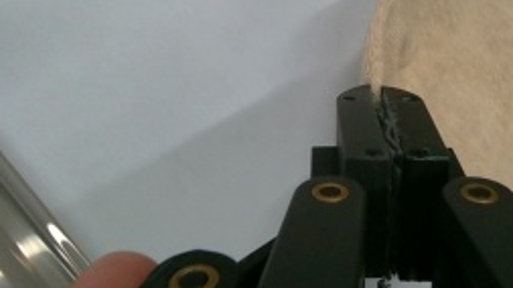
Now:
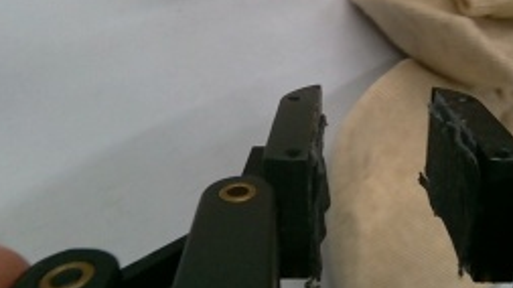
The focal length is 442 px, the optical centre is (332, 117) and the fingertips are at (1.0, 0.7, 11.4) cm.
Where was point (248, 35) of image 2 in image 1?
out of view
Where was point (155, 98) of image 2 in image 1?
[201, 35]
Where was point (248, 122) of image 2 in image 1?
[304, 58]
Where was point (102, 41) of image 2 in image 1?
out of view
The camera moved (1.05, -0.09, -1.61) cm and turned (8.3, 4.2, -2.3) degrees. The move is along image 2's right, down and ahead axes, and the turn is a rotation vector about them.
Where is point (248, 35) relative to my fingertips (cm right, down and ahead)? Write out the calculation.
Match in image 1: out of view, so can't triangulate
Depth ≈ 16.6 cm
Right of the camera = (x - centre x) · depth / focal length = (248 - 332) · 16.6 / 442 = -3.2 cm
Down from the camera = (y - centre y) · depth / focal length = (35 - 117) · 16.6 / 442 = -3.1 cm
From the fingertips = (right, down, depth) - fingertips = (-3.2, -3.1, 16.6) - (1.0, 0.7, 11.4) = (-4.2, -3.8, 5.2) cm
Is that point where the fingertips would close? no
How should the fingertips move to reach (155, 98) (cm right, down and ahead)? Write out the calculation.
Match in image 1: (201, 35)
Lens distortion: small
With the camera's turn undone = (201, 35) rotated by (-8.3, -4.2, 2.3) degrees = (170, 93)
Disparity in x = 170 - 155 = 15 px
Pixels from centre = 170 - 332 = -162 px
Depth = (focal length · move right - pixels from centre · move ahead) / disparity = (442 · 1.05 - (-162) · (-1.61)) / 15 = (464.1 - 260.82) / 15 = 203.28 / 15 = 13.6 cm
Right of the camera = (x - centre x) · depth / focal length = (155 - 332) · 13.6 / 442 = -5.4 cm
Down from the camera = (y - centre y) · depth / focal length = (98 - 117) · 13.6 / 442 = -0.6 cm
From the fingertips = (right, down, depth) - fingertips = (-5.4, -0.6, 13.6) - (1.0, 0.7, 11.4) = (-6.4, -1.3, 2.2) cm
Is that point where the fingertips would close? no
